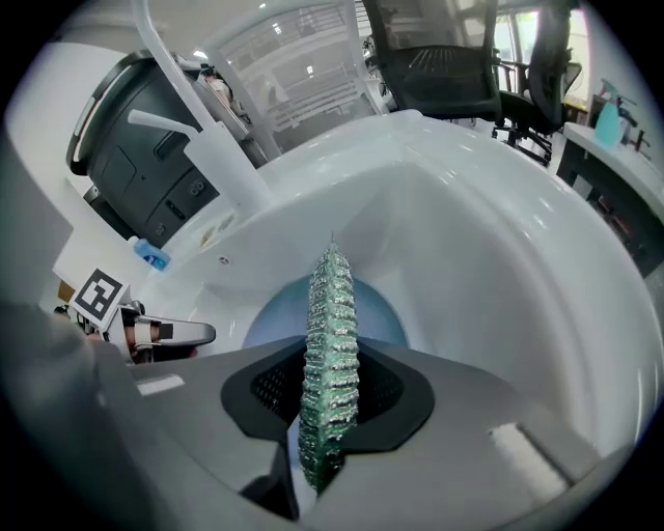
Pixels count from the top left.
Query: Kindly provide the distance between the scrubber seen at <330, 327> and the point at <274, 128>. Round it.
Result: roughly 63 centimetres
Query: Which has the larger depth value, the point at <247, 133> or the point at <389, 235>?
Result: the point at <247, 133>
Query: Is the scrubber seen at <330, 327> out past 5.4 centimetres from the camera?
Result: yep
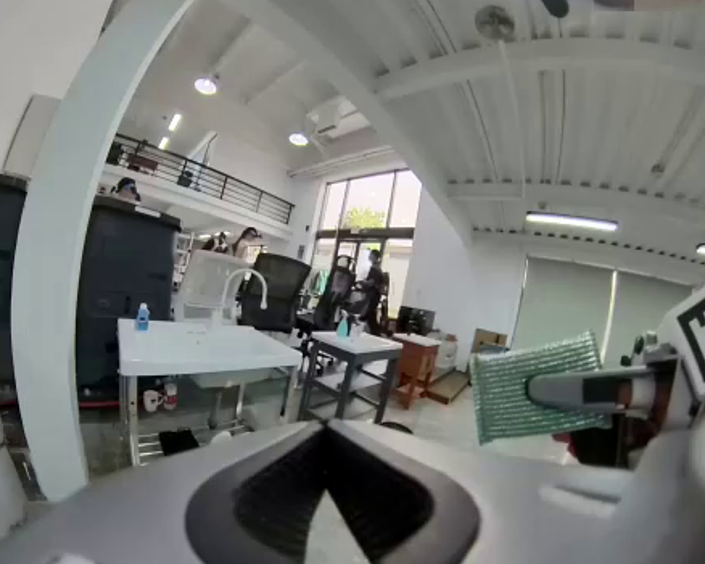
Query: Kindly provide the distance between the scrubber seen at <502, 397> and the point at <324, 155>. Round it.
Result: roughly 730 centimetres
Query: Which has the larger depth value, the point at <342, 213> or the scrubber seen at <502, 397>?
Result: the point at <342, 213>
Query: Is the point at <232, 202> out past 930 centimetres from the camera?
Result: nope
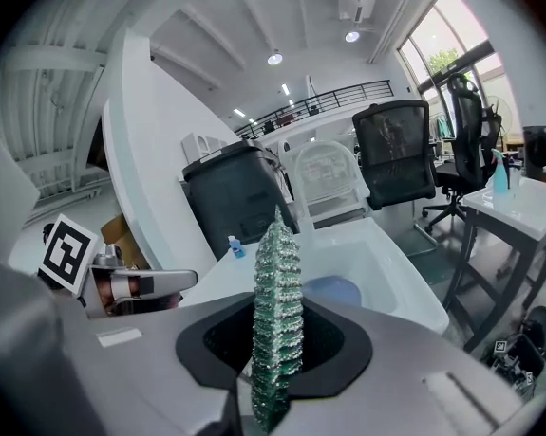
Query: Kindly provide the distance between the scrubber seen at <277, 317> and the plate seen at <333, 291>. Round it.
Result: roughly 48 centimetres
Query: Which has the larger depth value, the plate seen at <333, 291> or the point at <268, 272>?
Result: the plate seen at <333, 291>
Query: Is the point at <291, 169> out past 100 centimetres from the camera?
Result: nope
